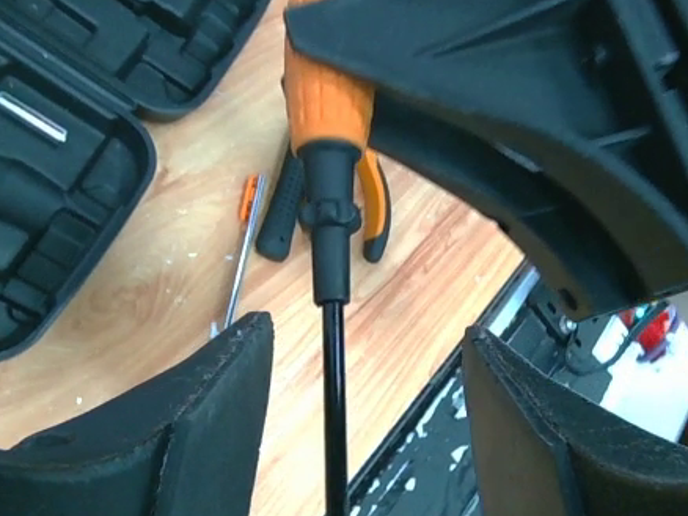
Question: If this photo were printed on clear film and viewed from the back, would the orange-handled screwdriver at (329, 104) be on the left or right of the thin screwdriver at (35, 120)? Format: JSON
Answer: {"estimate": "left"}

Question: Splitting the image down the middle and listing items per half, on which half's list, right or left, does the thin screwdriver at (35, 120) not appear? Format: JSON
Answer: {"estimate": "right"}

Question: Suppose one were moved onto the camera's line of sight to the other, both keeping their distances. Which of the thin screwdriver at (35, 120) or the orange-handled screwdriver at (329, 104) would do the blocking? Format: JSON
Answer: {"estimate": "the orange-handled screwdriver"}

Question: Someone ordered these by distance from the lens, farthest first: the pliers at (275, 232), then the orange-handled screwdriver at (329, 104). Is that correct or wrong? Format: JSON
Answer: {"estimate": "correct"}

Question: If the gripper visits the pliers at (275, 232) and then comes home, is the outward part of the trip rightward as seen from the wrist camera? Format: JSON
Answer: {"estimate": "no"}

